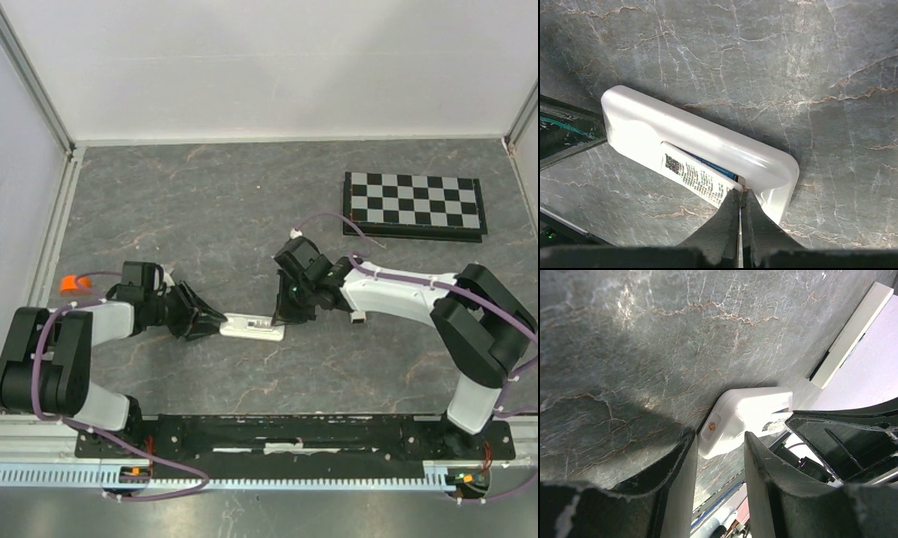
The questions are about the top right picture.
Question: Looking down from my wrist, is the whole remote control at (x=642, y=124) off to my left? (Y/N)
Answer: Y.

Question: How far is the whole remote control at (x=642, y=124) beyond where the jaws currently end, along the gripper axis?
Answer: Approx. 0.04 metres.

